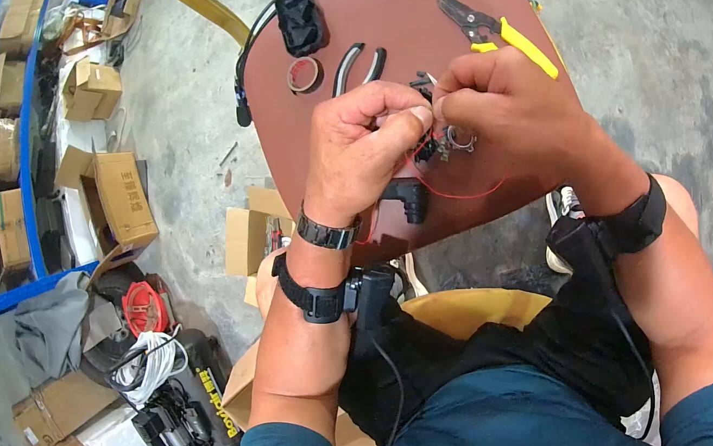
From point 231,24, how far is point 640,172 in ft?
1.848

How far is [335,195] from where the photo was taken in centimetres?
24.3

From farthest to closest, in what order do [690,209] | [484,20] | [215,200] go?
[215,200], [484,20], [690,209]

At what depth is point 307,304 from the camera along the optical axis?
0.940 feet

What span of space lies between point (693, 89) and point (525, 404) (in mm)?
942

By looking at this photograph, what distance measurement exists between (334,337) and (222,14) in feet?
1.574

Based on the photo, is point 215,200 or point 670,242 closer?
point 670,242

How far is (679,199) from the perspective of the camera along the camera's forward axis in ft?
0.690

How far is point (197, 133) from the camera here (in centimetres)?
106.3

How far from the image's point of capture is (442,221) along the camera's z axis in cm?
36.5

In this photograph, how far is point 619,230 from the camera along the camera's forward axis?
19.0 cm

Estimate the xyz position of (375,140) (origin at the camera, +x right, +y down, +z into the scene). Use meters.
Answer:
(0.012, -0.056, 0.224)

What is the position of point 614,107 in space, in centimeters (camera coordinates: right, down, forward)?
(62.5, -29.4, 60.7)

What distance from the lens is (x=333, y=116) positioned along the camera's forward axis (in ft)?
0.739

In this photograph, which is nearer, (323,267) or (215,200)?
(323,267)

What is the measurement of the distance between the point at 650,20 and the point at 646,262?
875mm

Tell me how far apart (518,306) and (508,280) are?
20.4cm

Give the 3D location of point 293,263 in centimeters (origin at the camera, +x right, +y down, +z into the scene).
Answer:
(-5.4, 3.4, 28.3)

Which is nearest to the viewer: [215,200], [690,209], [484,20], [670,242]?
[670,242]

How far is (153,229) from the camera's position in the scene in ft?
3.997

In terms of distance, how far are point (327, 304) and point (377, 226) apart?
13.1 cm

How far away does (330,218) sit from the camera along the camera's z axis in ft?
0.841
